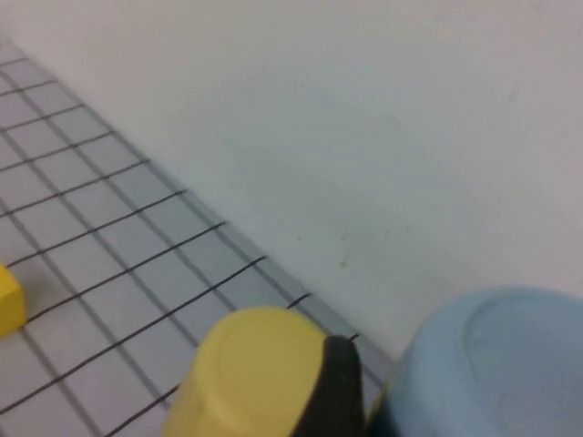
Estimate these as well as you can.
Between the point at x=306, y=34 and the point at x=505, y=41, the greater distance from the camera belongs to the point at x=306, y=34.
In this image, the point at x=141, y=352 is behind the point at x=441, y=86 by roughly 9.7 centimeters.
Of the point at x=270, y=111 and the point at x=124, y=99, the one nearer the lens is the point at x=270, y=111.
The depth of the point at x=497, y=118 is 22.7 centimeters.
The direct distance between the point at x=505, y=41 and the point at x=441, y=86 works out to 3.3 centimeters.
